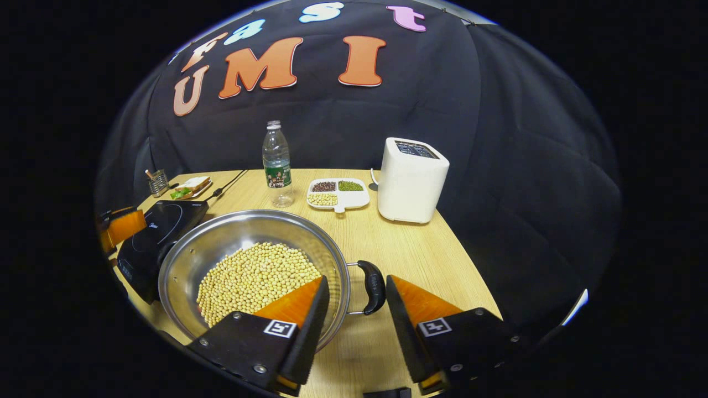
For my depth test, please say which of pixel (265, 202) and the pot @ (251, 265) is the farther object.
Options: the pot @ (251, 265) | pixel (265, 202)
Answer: pixel (265, 202)
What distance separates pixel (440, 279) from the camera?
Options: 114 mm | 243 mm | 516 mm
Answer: 243 mm
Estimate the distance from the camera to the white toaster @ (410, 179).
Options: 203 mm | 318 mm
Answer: 318 mm
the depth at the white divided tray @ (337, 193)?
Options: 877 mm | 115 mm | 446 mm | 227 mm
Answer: 446 mm
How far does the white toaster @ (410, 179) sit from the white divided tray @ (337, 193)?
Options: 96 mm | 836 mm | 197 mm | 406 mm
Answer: 197 mm
